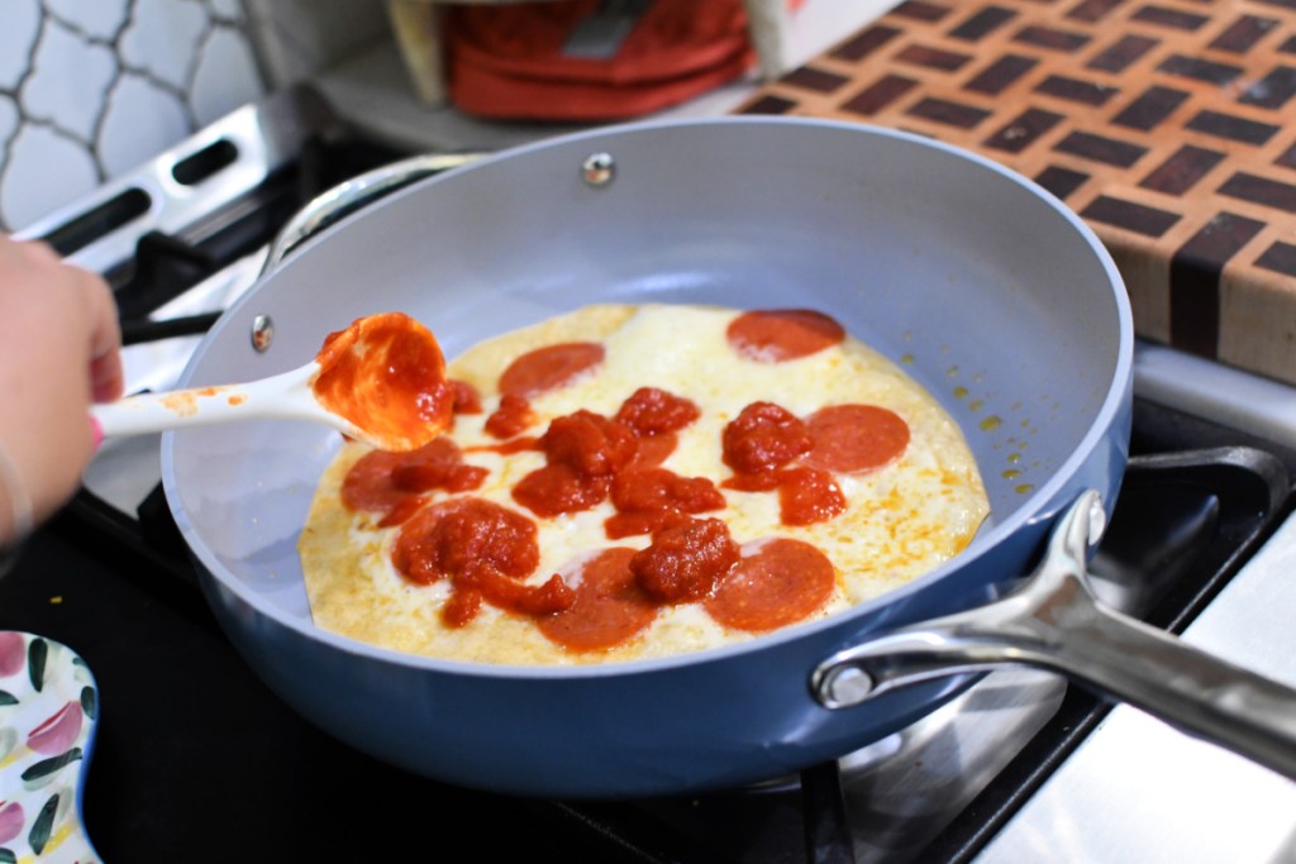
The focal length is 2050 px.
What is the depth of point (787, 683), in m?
0.509
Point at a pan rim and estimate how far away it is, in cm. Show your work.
Pixel: (761, 644)
Edges: (201, 574), (1127, 333)
Apparent span = sqrt((1127 - 201)**2 + (574 - 333)**2) = 957 px
Physical span ~ 24.6 cm
Depth = focal length * physical span / apparent span = 2050 * 24.6 / 957 = 52.7 cm
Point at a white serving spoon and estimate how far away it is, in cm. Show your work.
Pixel: (324, 390)
Edges: (91, 419), (443, 375)
Apparent span = sqrt((443 - 91)**2 + (419 - 375)**2) = 355 px
Physical span ~ 10.9 cm
Depth = focal length * physical span / apparent span = 2050 * 10.9 / 355 = 62.9 cm
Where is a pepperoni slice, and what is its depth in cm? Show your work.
Pixel: (772, 587)
Edges: (708, 611), (830, 562)
Apparent span = sqrt((830 - 708)**2 + (611 - 562)**2) = 131 px
Physical span ~ 4.0 cm
Depth = focal length * physical span / apparent span = 2050 * 4.0 / 131 = 62.6 cm
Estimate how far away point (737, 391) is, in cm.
69.9
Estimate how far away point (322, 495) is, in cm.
68.8
